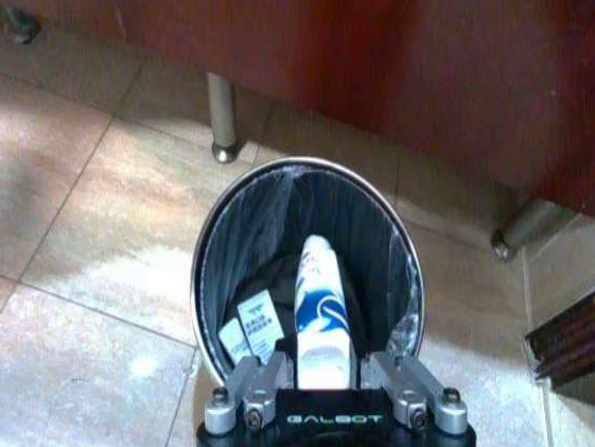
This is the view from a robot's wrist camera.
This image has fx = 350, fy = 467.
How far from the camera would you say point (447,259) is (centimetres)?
The depth is 69.4 centimetres.

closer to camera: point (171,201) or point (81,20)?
The closer one is point (81,20).

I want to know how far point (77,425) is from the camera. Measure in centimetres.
Somewhere near 50.2 centimetres.

